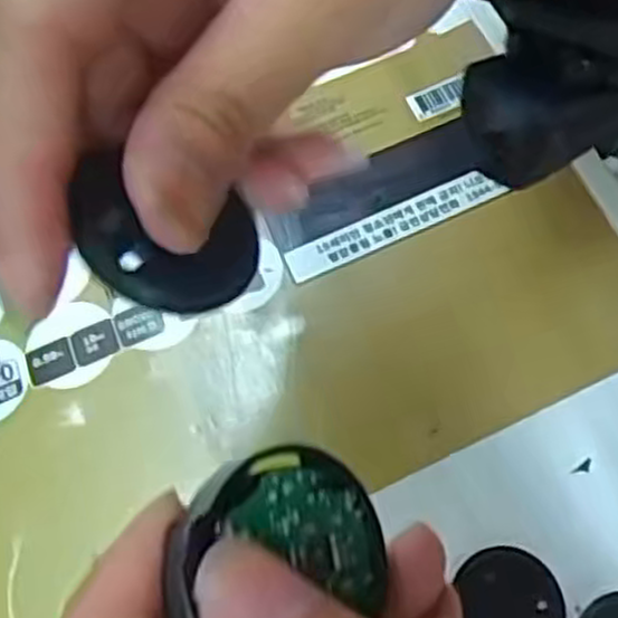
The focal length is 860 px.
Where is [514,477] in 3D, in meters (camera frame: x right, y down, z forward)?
(0.059, 0.047, 0.250)

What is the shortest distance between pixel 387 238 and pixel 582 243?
0.064 m

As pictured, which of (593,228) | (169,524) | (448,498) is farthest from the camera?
(593,228)

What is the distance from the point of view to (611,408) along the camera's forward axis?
25.4cm

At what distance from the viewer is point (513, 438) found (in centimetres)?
25.4

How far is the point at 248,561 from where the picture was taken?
0.111 meters

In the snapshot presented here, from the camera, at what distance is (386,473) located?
0.255 meters

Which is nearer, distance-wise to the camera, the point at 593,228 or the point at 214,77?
the point at 214,77

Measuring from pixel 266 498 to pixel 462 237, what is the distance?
0.177m

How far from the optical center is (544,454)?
0.826 ft

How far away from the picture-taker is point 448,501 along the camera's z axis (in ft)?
0.819

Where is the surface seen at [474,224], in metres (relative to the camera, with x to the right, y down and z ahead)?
(0.055, -0.028, 0.281)

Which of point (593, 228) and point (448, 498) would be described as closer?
point (448, 498)

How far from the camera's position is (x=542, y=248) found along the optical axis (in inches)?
11.01

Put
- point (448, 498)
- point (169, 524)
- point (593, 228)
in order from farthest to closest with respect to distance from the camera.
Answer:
point (593, 228), point (448, 498), point (169, 524)

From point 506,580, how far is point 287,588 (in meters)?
0.146

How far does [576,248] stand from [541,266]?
13 millimetres

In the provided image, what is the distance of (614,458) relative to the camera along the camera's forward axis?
24.9cm

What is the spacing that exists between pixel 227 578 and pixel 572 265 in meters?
0.200

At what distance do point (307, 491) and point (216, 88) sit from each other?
58mm

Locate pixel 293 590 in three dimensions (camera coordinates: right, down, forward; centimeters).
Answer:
(-0.2, 3.4, 11.1)

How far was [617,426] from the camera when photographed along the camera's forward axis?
25.2 cm
